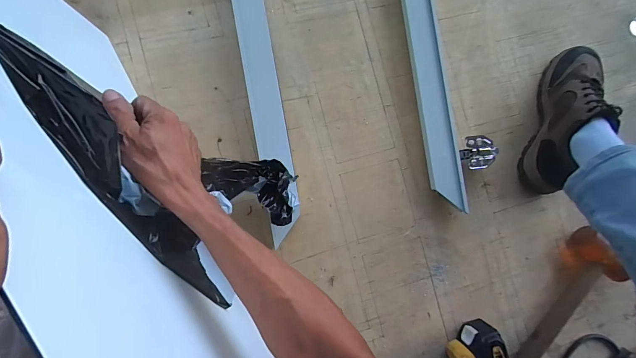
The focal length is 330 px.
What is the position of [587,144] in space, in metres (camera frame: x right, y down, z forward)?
(0.373, -0.048, 0.435)

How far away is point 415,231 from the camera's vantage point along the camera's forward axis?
1.735 feet

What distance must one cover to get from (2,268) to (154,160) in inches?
5.80

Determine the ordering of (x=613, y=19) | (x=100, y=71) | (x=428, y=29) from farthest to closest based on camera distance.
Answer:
(x=613, y=19)
(x=428, y=29)
(x=100, y=71)

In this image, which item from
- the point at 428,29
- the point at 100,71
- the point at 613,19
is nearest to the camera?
the point at 100,71

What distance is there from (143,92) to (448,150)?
0.47 m

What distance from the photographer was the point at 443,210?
53.7cm

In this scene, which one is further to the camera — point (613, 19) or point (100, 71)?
point (613, 19)

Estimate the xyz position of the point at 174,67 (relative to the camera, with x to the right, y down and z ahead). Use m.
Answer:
(-0.218, -0.171, 0.502)

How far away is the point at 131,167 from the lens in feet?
1.00

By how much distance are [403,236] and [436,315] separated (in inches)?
5.53

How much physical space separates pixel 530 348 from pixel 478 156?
0.34 metres

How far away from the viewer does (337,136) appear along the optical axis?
20.48 inches

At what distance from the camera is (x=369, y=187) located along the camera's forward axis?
1.715ft

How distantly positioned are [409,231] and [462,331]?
173 millimetres

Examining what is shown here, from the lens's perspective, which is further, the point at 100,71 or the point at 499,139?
the point at 499,139

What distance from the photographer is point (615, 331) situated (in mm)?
574

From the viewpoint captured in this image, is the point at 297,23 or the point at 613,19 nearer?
the point at 297,23

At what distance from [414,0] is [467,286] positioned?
47.6cm

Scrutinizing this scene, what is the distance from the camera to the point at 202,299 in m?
0.36

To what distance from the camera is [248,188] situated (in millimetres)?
435

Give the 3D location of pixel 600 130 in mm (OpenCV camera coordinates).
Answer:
(395, -68, 439)

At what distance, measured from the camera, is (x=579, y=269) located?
53.3cm
